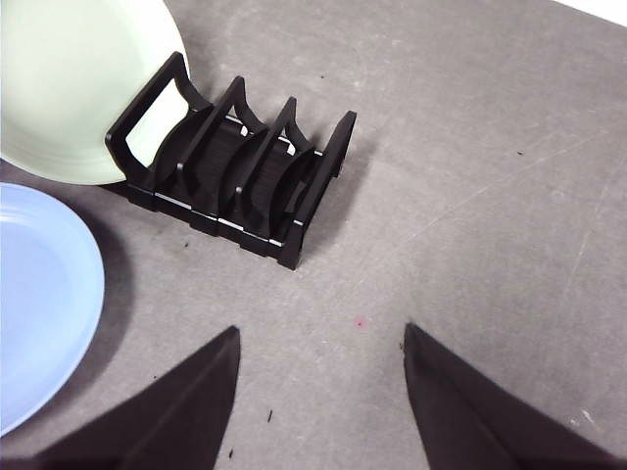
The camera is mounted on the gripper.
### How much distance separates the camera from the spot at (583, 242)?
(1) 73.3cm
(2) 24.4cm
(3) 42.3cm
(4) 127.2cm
3

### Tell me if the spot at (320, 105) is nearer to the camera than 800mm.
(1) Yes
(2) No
1

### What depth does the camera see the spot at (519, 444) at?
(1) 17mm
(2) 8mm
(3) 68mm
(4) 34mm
3

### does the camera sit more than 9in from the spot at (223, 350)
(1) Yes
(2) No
2

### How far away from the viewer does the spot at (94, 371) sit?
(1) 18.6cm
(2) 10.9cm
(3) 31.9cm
3

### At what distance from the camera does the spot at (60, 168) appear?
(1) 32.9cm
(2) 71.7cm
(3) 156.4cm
1

